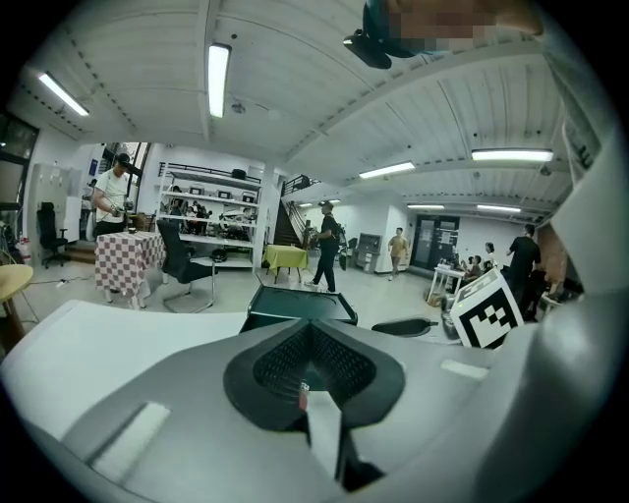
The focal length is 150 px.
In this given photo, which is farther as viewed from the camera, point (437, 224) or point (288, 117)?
point (437, 224)

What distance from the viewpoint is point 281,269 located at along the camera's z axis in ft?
11.612

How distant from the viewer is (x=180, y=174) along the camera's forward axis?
2.064 m

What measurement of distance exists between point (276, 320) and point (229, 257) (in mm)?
3329

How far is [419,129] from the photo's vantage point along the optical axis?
1570mm

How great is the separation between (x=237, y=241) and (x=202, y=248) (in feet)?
2.654

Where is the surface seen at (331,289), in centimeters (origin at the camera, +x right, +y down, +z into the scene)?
(38.5, 75.2, 269.3)

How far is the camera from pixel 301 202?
19.842 feet

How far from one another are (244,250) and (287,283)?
1.494 metres

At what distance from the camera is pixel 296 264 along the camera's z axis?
2.719 metres

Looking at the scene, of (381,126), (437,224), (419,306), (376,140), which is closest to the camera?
(381,126)

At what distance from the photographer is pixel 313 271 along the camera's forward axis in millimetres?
3812

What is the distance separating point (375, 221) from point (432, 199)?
79.26 inches

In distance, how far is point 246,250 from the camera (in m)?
3.476

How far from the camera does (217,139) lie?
2.543m

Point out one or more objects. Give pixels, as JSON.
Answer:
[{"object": "table", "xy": [88, 339]}]

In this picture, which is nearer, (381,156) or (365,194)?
(381,156)

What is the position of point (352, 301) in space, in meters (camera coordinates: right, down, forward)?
(0.713, 0.900, 2.430)
